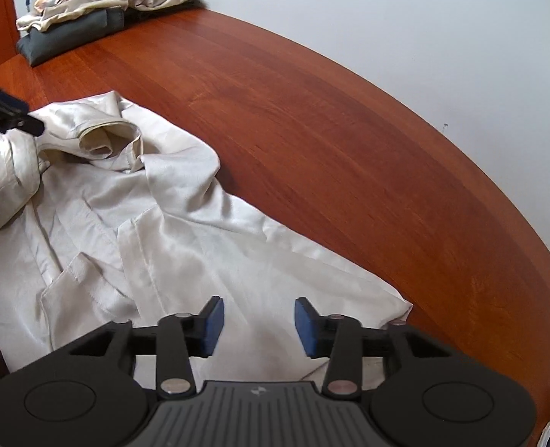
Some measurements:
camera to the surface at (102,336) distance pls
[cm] 7.2
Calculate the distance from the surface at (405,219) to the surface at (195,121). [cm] 28.0
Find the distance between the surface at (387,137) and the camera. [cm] 38.6
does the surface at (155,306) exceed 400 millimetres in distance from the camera nope
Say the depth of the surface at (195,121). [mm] 331
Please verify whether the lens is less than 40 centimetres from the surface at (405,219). yep
